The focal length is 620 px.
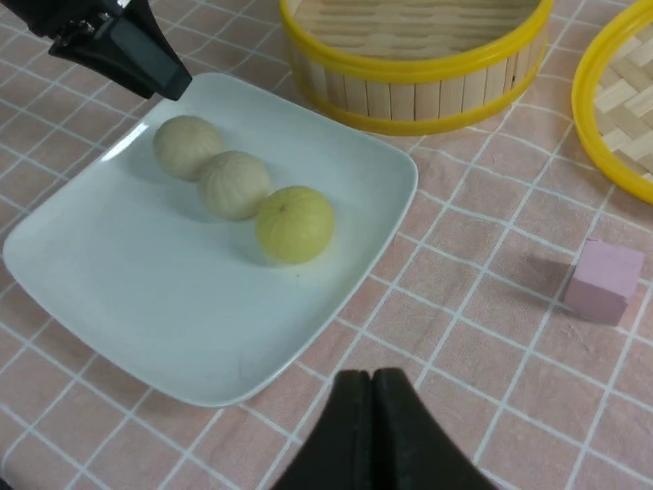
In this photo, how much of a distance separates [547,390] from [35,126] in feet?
1.569

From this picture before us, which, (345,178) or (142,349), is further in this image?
(345,178)

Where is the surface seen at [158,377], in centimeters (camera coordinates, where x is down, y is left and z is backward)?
(8.4, 10.6, -39.2)

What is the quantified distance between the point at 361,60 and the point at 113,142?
8.93 inches

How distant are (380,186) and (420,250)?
57mm

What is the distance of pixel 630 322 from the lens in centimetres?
37.6

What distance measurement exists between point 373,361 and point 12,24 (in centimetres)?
55.1

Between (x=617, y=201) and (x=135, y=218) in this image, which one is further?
(x=135, y=218)

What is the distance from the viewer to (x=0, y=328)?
0.436 metres

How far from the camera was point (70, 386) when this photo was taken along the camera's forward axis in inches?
15.83

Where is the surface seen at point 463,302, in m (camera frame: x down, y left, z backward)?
(0.038, -0.090, -0.400)

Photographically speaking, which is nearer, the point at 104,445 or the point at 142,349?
the point at 104,445

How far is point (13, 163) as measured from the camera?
536mm

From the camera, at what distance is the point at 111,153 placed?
0.506 metres

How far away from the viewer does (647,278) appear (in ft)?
1.283

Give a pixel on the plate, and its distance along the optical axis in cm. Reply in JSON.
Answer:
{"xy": [168, 306], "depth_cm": 42.4}

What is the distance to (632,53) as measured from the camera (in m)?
0.490

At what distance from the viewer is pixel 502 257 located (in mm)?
415
